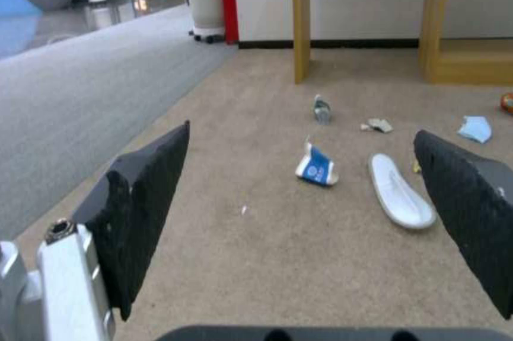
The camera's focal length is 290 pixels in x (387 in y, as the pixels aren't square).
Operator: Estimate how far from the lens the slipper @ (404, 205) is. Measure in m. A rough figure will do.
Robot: Around 0.71 meters.
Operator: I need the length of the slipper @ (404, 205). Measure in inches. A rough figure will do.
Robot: I'd put the slipper @ (404, 205) at 9 inches.
